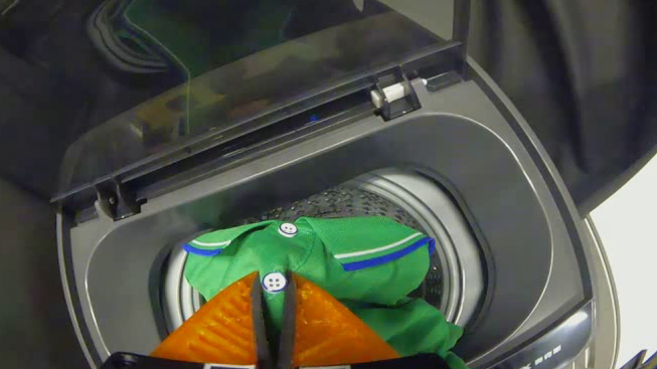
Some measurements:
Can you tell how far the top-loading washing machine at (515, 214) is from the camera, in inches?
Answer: 8.4 inches
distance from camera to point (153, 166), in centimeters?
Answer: 22.8 centimeters
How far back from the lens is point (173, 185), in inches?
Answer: 9.2 inches
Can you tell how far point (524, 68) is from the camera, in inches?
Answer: 26.6 inches
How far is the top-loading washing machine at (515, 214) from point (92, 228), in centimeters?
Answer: 33.2 centimeters
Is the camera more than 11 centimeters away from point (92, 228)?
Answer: yes
